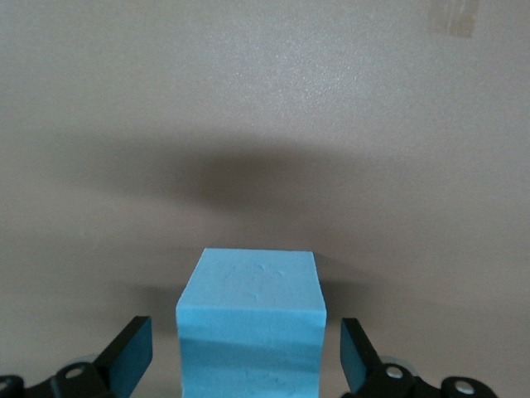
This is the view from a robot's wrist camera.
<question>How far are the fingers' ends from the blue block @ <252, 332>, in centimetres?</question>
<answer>3.7</answer>
